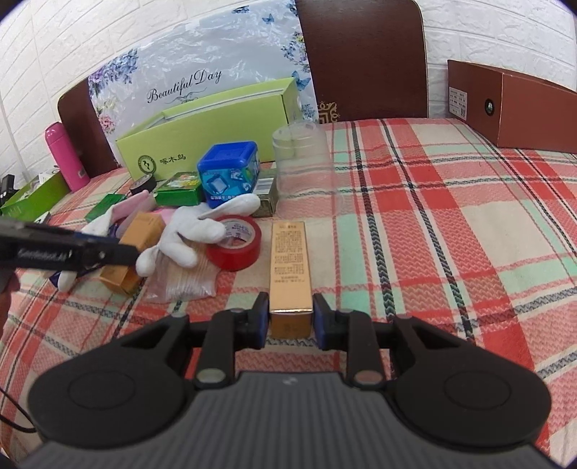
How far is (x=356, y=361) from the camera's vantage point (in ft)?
0.210

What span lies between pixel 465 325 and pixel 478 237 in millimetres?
92

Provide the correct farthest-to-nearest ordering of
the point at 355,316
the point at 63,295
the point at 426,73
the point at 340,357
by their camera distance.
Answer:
the point at 426,73 → the point at 63,295 → the point at 340,357 → the point at 355,316

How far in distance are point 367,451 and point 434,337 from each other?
0.051 metres

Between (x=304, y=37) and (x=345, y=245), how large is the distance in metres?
0.372

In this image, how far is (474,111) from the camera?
0.319m

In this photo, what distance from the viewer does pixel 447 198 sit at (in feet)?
0.770

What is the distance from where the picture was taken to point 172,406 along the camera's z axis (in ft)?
0.141

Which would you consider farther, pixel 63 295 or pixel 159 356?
pixel 63 295

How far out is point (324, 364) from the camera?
0.141 meters

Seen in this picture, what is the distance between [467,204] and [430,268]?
10.1cm

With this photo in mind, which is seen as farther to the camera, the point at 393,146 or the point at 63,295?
the point at 393,146

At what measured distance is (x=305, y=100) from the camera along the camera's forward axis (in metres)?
0.436

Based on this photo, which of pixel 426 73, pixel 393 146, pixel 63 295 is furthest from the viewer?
pixel 426 73

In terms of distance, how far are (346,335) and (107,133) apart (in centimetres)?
66.4

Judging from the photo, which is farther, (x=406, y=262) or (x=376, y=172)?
(x=376, y=172)

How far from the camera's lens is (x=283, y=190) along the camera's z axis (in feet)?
0.957

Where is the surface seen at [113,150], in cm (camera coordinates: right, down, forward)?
(-42.8, -20.1, 52.8)

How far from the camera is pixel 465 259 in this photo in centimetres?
17.5

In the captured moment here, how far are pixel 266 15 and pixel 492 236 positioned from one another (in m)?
0.457

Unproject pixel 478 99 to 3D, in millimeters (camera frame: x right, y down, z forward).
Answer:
(291, -206, 297)

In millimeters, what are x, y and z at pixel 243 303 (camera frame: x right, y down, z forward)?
(-33, 51, 186)

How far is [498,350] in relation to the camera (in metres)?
0.115
